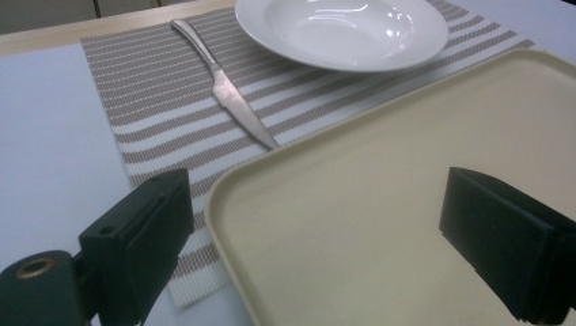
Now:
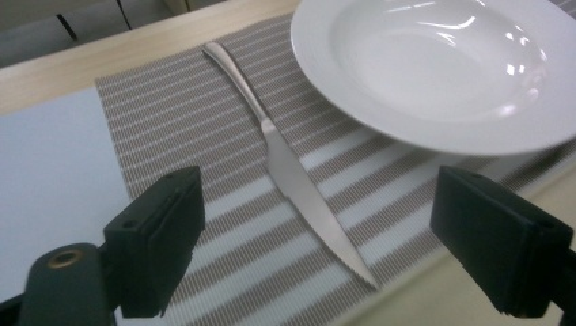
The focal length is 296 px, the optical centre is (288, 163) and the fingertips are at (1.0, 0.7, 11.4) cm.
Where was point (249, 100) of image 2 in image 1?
[203, 54]
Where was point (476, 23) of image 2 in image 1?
[368, 9]
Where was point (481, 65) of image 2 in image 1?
[372, 34]
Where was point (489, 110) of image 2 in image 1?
[374, 56]
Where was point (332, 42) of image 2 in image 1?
[267, 15]
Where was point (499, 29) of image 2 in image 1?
[383, 11]
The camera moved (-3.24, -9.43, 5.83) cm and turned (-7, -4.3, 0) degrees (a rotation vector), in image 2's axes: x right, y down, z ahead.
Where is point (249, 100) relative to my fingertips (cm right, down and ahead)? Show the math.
In image 1: (203, 54)
Lens distortion: small
With the camera's turn undone = (203, 54) rotated by (7, 4.3, 0) degrees = (223, 13)
Disparity in y = 13 - 100 = -87 px
Pixels from centre = 13 - 163 = -150 px
Depth = (focal length × move down - pixels from centre × move ahead) / disparity = (296 × (-9.43) - (-150) × 5.83) / (-87) = (-2791.28 - (-874.5)) / (-87) = -1916.78 / (-87) = 22.0 cm
Right of the camera = (x - centre x) × depth / focal length = (249 - 288) × 22.0 / 296 = -2.9 cm
Down from the camera = (y - centre y) × depth / focal length = (100 - 163) × 22.0 / 296 = -4.7 cm
From the fingertips = (right, down, depth) - fingertips = (-2.9, -4.7, 22.0) - (1.0, 0.7, 11.4) = (-3.9, -5.4, 10.6) cm
Is that point where the fingertips would close? no
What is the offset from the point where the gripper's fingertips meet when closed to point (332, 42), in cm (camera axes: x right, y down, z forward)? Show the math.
In image 1: (267, 15)
Lens distortion: small
With the camera's turn undone = (267, 15) rotated by (7, 4.3, 0) degrees = (289, -33)
Disparity in y = -33 - 42 = -75 px
Pixels from centre = -33 - 163 = -196 px
Depth = (focal length × move down - pixels from centre × move ahead) / disparity = (296 × (-9.43) - (-196) × 5.83) / (-75) = (-2791.28 - (-1142.68)) / (-75) = -1648.6 / (-75) = 22.0 cm
Right of the camera = (x - centre x) × depth / focal length = (332 - 288) × 22.0 / 296 = 3.3 cm
Down from the camera = (y - centre y) × depth / focal length = (42 - 163) × 22.0 / 296 = -9.0 cm
From the fingertips = (right, down, depth) - fingertips = (3.3, -9.0, 22.0) - (1.0, 0.7, 11.4) = (2.3, -9.7, 10.6) cm
Is that point where the fingertips would close? no
